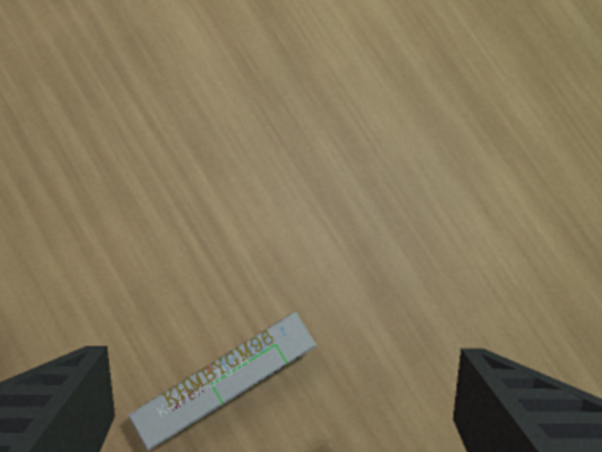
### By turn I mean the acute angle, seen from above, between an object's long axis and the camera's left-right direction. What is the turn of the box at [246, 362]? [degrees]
32 degrees

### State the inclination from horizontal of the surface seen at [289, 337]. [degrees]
0 degrees

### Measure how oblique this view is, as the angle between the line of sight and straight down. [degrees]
9 degrees

